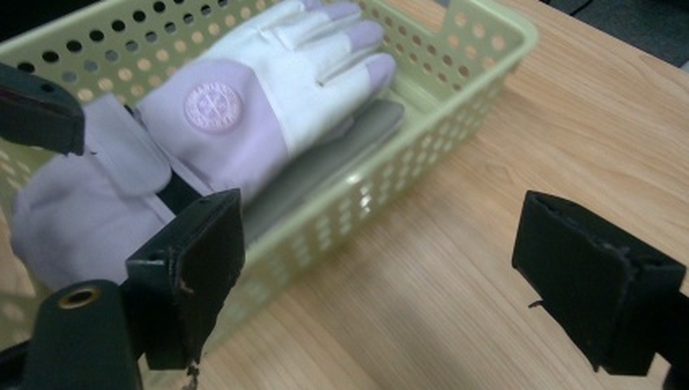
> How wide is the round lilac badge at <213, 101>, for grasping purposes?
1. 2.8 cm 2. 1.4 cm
1.
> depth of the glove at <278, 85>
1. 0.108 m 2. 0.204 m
2.
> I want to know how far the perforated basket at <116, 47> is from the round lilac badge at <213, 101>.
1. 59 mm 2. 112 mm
2.
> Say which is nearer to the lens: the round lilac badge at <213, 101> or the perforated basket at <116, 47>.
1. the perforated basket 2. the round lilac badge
2.
